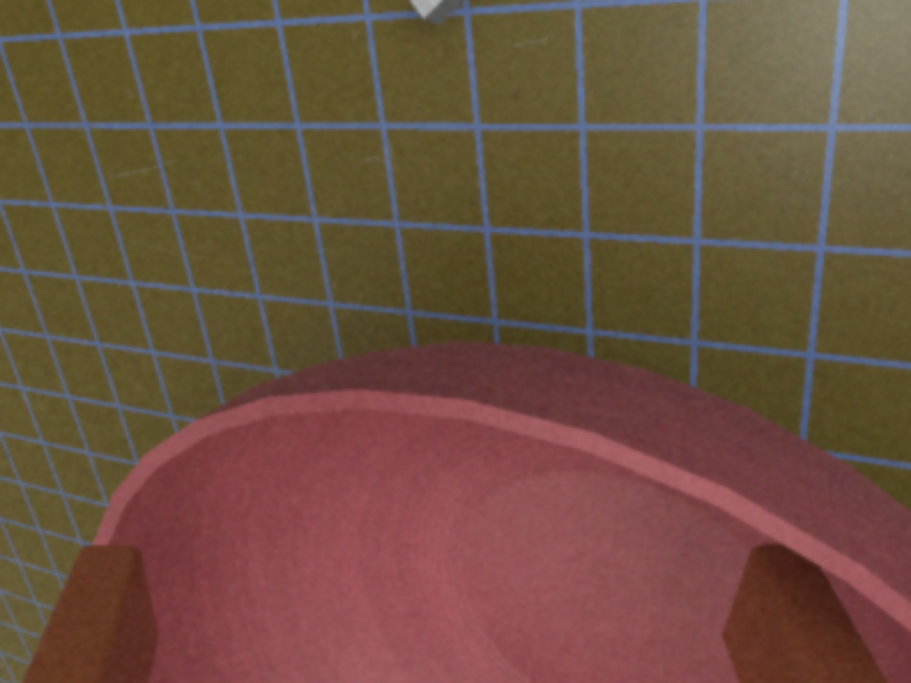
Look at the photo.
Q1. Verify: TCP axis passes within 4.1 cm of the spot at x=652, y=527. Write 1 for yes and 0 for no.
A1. 0

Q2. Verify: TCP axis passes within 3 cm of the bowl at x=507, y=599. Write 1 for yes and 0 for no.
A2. 0

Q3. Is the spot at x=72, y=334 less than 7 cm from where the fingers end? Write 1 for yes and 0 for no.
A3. 0

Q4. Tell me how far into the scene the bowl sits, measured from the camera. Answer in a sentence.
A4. It's 22.9 cm away.

